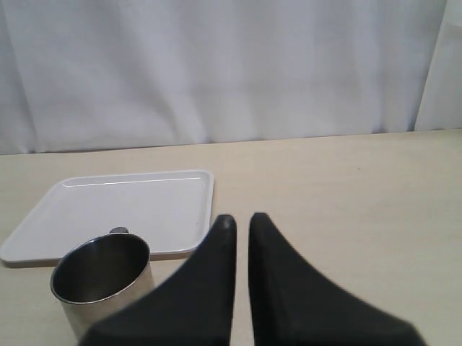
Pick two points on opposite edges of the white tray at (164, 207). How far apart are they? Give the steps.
Physical size ≈ 27.6 cm
Edges: (20, 223), (210, 211)
Size in pixels = √((210 − 20)² + (223 − 211)²) = 190 px
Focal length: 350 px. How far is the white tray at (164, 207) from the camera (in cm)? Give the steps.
Depth = focal length × physical size / size in pixels = 350 × 27.6 / 190 = 50.8 cm
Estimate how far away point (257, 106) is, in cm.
69.9
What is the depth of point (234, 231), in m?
0.102
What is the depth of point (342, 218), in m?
0.488
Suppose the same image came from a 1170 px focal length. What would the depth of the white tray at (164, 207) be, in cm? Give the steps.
Depth = focal length × physical size / size in pixels = 1170 × 27.6 / 190 = 170.0 cm
